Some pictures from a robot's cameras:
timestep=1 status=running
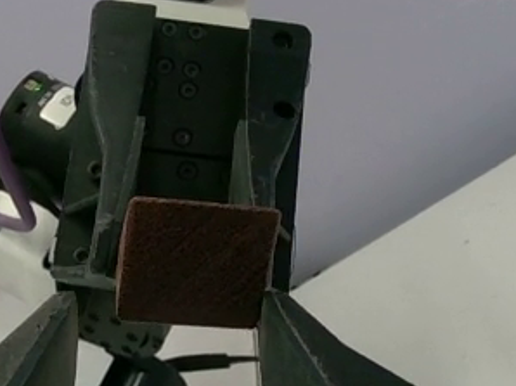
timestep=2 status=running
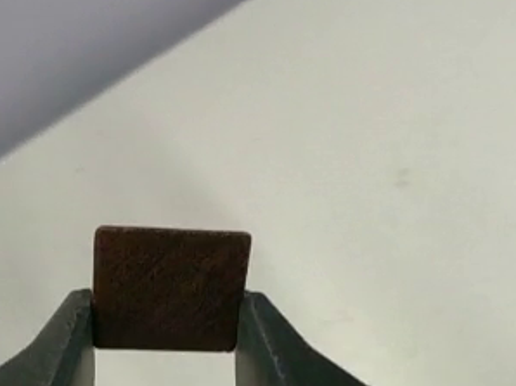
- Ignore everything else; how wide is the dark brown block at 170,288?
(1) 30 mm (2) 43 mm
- (1) 30 mm
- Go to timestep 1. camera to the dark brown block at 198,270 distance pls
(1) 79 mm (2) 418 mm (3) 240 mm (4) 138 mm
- (4) 138 mm
